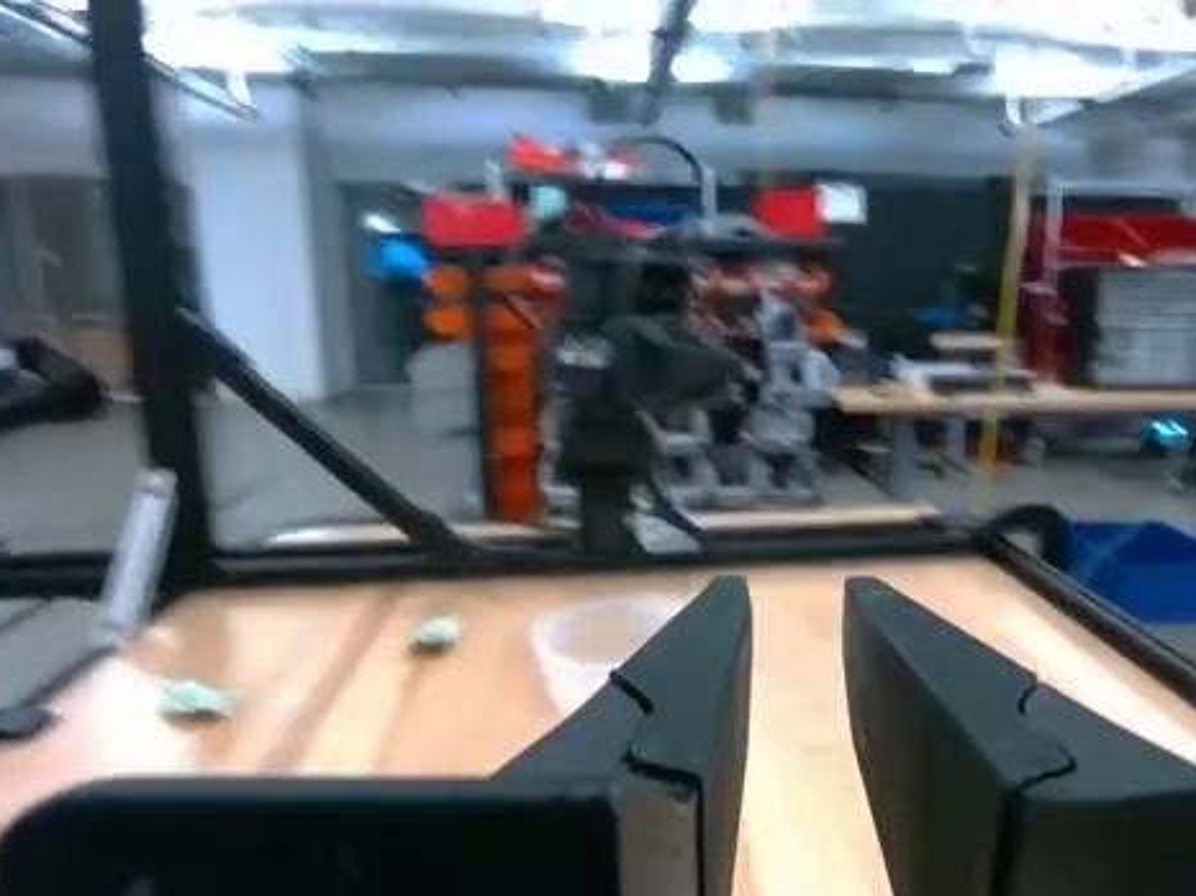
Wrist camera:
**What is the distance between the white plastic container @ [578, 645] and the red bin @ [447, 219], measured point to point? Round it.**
Roughly 2.29 meters in a straight line.

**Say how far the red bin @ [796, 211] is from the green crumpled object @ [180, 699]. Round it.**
Roughly 2.11 meters.

